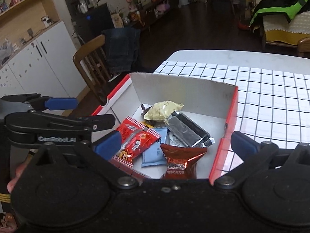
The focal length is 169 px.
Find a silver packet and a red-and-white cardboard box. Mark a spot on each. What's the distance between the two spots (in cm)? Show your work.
Silver packet: pixel (187, 131), depth: about 32.3 cm
Red-and-white cardboard box: pixel (180, 88), depth: about 38.6 cm
Difference in the image plane: about 8.6 cm
Depth difference = 38.6 - 32.3 = 6.3 cm
Distance = sqrt(difference in the image plane^2 + depth difference^2) = sqrt(8.6^2 + 6.3^2) = 10.7 cm
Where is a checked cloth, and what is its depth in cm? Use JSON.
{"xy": [293, 108], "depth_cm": 35.8}
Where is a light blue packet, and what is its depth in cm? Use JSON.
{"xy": [155, 153], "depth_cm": 32.6}
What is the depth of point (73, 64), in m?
1.652
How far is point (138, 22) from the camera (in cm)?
270.7
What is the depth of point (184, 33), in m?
2.619
